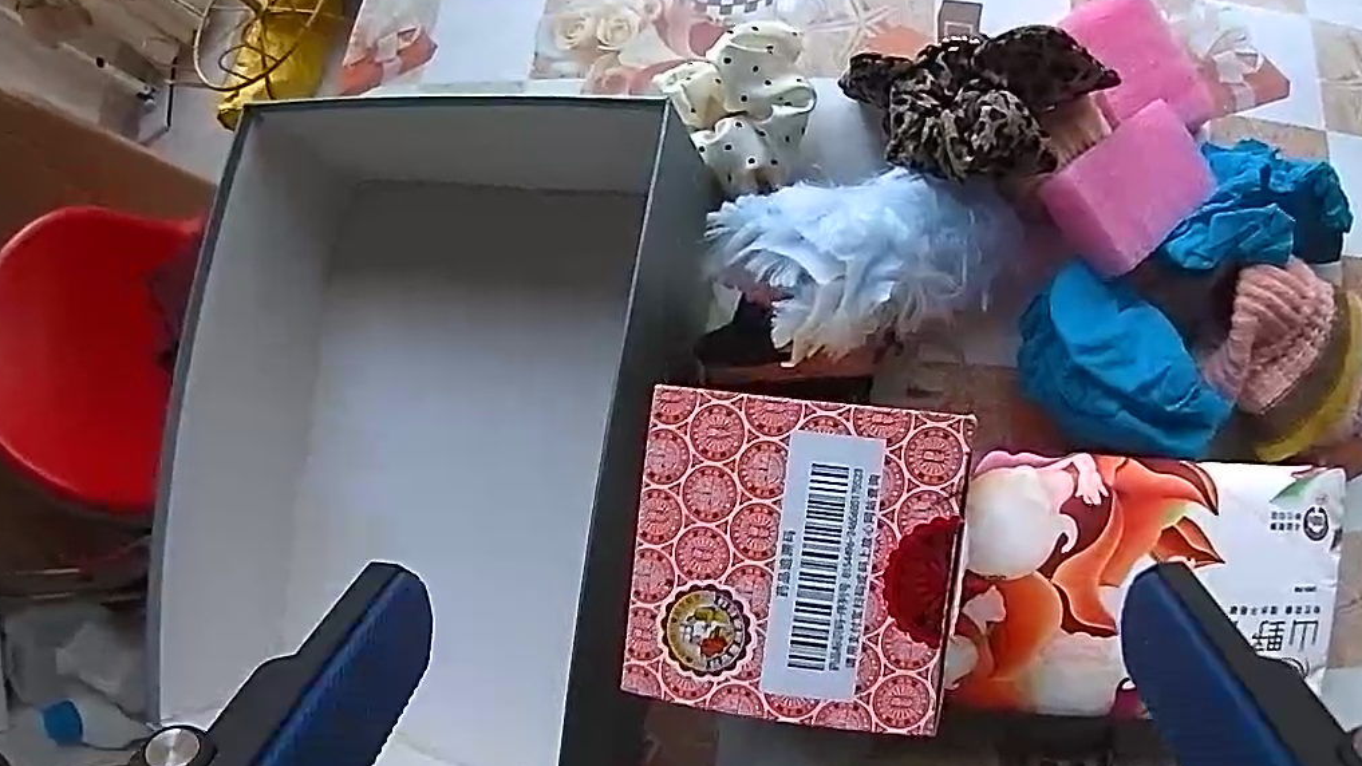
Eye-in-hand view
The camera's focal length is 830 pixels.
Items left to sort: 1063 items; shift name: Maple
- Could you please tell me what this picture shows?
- It shows an empty open box on a patterned tabletop beside a mix of small items, with two blue and black gripper fingers in the foreground.
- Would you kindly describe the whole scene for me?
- A large open box with a pale interior sits empty on a table covered with a floral and checked pattern. To its right are a red patterned carton with a barcode label, a white pack with orange artwork, scrunchies, a fluffy pale blue item, pink blocks and crumpled blue items. A red plastic seat or similar object is visible on the left, and two gripper fingers reach in from the bottom.
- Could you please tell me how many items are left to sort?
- There are 1063 items left to sort.
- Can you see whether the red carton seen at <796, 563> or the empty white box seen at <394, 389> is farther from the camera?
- the empty white box
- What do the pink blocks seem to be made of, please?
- Foam or sponge
